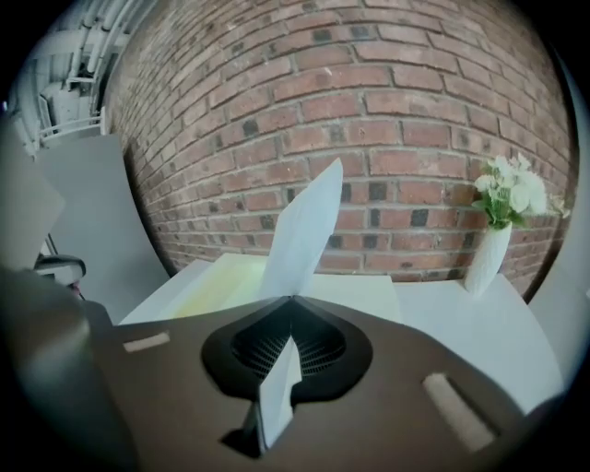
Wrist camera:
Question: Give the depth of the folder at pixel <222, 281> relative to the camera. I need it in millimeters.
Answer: 357 millimeters.

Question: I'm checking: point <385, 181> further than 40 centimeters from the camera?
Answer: No.

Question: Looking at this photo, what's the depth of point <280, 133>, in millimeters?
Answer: 259 millimeters.

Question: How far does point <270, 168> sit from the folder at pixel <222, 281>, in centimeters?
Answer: 32.8 centimeters.

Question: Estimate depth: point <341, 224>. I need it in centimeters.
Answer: 31.4 centimeters.

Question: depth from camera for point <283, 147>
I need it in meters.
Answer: 0.272 meters.

